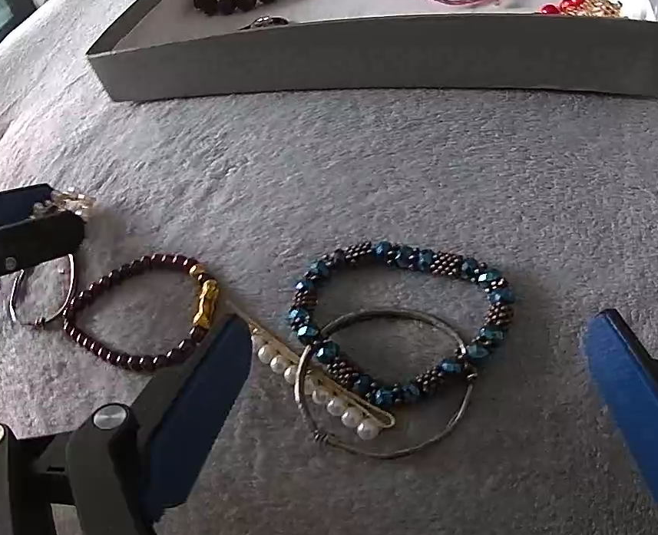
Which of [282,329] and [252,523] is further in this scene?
[282,329]

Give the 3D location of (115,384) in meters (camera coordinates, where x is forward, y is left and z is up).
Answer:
(0.157, 0.078, -0.044)

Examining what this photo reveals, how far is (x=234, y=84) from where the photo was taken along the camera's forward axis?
216mm

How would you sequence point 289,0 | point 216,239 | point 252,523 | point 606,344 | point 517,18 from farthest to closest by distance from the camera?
point 289,0
point 216,239
point 517,18
point 252,523
point 606,344

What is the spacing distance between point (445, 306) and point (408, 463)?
0.048 m

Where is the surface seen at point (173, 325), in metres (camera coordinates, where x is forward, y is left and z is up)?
(0.163, 0.056, -0.022)

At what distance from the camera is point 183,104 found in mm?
233

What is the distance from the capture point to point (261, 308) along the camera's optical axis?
0.157 meters

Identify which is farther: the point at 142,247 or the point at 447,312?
the point at 142,247

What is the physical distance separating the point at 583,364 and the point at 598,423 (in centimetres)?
1.8

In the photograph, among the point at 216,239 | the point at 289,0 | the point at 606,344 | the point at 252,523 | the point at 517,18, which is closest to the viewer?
the point at 606,344

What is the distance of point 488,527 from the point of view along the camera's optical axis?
0.102 meters

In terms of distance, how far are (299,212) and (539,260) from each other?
86mm

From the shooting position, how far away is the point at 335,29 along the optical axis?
17.2 centimetres

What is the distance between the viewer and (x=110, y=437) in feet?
0.242

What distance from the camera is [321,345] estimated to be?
13.6 centimetres

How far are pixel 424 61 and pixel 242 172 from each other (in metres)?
0.088

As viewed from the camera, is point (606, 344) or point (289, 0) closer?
point (606, 344)

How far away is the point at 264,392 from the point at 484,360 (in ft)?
0.215

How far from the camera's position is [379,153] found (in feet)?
0.585

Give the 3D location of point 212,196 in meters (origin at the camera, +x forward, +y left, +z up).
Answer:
(0.191, 0.049, 0.028)

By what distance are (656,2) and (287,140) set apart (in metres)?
0.173

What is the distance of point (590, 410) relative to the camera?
0.359 feet
